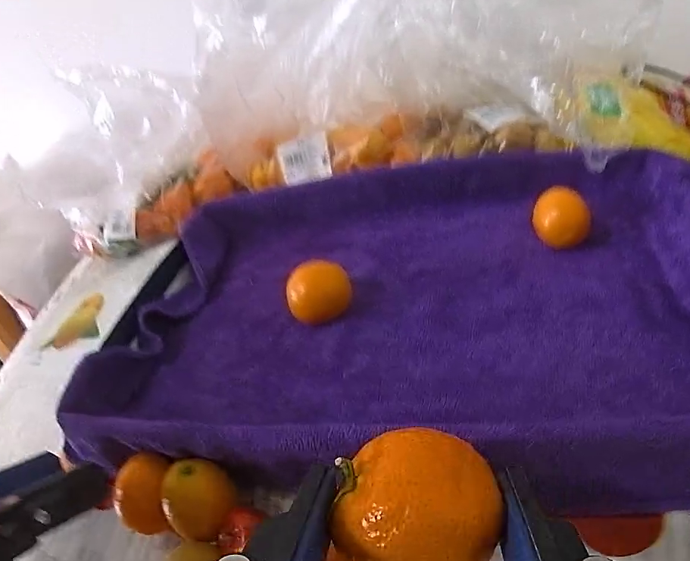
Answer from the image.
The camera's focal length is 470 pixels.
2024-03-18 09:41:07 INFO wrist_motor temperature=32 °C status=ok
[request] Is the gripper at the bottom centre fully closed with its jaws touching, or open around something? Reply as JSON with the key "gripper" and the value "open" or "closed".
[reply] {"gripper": "open"}
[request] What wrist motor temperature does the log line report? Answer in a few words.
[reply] 32 °C
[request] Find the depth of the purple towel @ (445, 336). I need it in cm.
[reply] 21
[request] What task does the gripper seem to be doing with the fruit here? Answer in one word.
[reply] Sorting
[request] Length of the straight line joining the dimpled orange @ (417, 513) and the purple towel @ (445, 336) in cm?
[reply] 13
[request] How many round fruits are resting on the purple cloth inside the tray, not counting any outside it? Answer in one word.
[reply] Two
